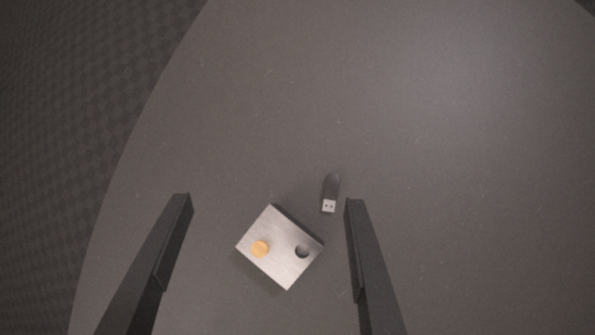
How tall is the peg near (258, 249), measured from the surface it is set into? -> 0.7 cm
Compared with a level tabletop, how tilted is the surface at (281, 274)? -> 0 deg
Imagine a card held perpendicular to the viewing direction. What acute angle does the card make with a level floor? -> 9 deg
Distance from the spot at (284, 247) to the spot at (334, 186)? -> 7.7 cm
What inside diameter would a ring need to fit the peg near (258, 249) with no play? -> 1.6 cm
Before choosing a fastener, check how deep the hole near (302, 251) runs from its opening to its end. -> 1.7 cm
